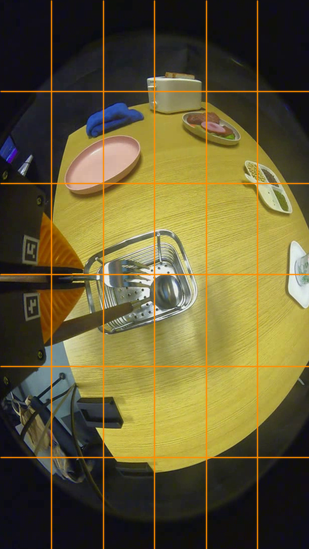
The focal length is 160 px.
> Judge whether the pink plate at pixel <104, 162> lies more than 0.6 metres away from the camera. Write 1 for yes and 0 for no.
0
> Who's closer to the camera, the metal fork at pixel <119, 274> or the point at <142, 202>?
the metal fork at pixel <119, 274>
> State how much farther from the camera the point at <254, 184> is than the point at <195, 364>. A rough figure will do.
approximately 0.07 metres
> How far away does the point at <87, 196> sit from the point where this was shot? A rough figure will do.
approximately 0.27 metres
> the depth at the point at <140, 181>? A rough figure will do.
approximately 0.28 metres
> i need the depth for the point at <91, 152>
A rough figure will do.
approximately 0.31 metres
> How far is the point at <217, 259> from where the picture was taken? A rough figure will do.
approximately 0.24 metres
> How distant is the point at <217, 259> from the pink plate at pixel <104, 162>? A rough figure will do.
approximately 0.35 metres
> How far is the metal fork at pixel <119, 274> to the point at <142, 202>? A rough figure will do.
approximately 0.18 metres
